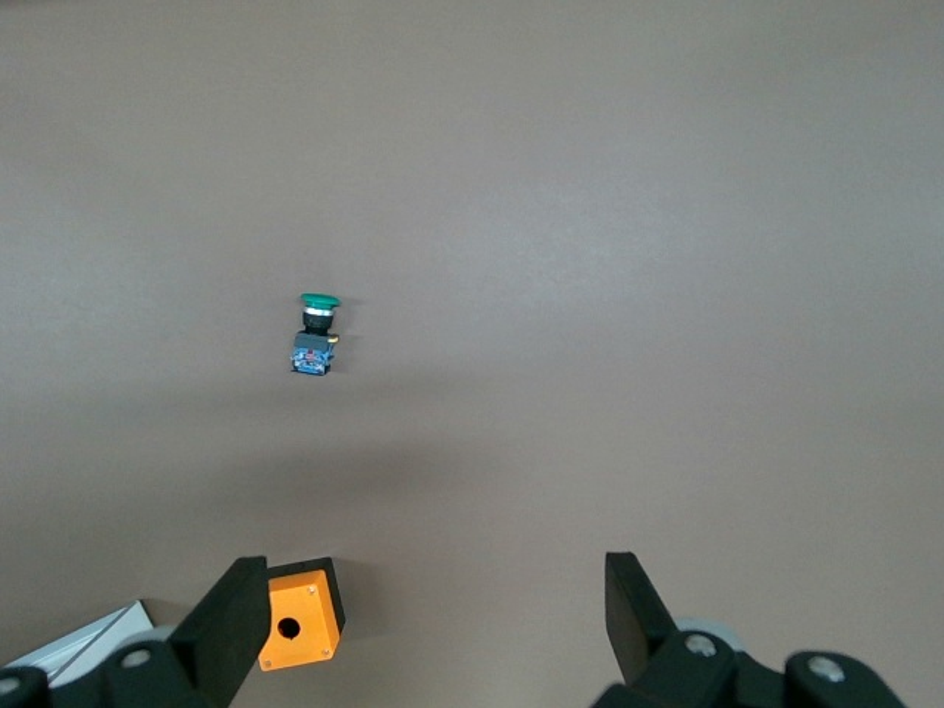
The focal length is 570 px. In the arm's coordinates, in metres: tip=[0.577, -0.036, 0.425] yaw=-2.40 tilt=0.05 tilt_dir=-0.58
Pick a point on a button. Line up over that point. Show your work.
Button: at (316, 331)
Spot straight below the gripper: (466, 386)
Error right in the picture: about -0.149 m
Error up in the picture: about 0.059 m
Picture right, in the arm's axes = (cos(yaw), sin(yaw)) = (cos(-2.40), sin(-2.40)) = (-0.737, -0.675)
Picture up, in the arm's axes = (-sin(yaw), cos(yaw)) = (0.675, -0.737)
Move = error right * picture right + error up * picture up = -0.149 * (-0.737, -0.675) + 0.059 * (0.675, -0.737) = (0.150, 0.057) m
Target = tip + move = (0.577, -0.036) + (0.150, 0.057) = (0.727, 0.021) m
Length of the move = sqrt(0.150^2 + 0.057^2) = 0.160 m
Lined up before moving (within 0.02 m)? 0.160 >= 0.02, so no
